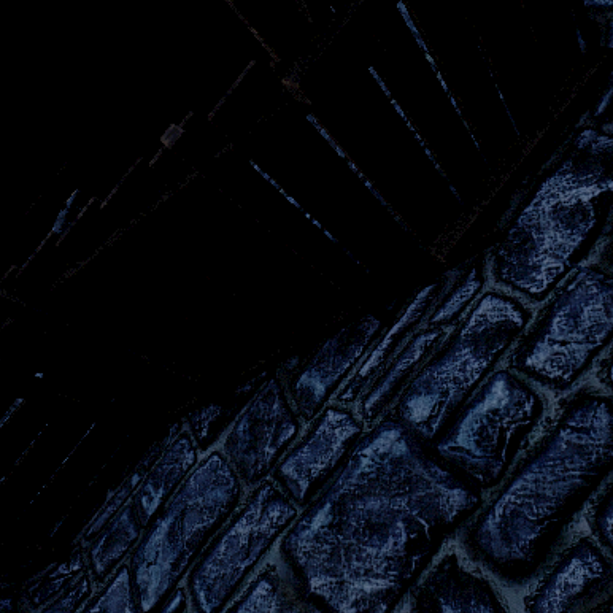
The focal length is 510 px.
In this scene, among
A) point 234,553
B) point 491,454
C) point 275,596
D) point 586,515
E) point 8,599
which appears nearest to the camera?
point 586,515

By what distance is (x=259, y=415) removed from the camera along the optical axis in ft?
12.6

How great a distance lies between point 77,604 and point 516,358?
393 centimetres

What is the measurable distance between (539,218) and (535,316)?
0.69 m

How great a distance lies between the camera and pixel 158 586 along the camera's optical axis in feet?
12.1

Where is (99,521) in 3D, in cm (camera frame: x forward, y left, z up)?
(451, 173, -186)

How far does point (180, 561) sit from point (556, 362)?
2.91 metres

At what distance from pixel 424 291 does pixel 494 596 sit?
186 cm

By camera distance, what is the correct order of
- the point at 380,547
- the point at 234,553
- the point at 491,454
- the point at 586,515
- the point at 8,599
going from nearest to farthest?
the point at 586,515, the point at 491,454, the point at 380,547, the point at 234,553, the point at 8,599

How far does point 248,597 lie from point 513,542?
1.73 meters

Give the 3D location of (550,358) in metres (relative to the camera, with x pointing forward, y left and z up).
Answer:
(2.57, -1.32, -0.28)

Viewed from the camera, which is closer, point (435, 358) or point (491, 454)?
point (491, 454)

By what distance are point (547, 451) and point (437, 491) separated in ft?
2.05

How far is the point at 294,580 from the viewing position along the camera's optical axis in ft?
9.73

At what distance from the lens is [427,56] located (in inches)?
174

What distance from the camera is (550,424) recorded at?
2412 mm

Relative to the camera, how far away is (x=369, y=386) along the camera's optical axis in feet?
10.8

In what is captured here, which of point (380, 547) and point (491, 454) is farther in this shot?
point (380, 547)

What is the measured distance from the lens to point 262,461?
3.60m

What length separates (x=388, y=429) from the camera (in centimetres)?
304

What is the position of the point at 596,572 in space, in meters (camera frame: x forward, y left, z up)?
(1.99, -1.26, -1.16)

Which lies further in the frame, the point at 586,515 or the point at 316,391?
the point at 316,391

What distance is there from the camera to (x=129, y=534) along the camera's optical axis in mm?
4168
